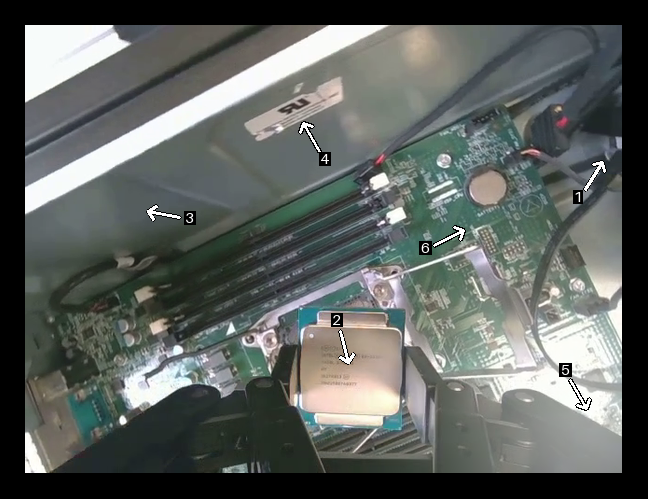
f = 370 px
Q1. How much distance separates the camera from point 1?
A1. 218 mm

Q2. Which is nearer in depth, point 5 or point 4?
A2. Point 4

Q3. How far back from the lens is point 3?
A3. 143 mm

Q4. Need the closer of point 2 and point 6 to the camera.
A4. Point 2

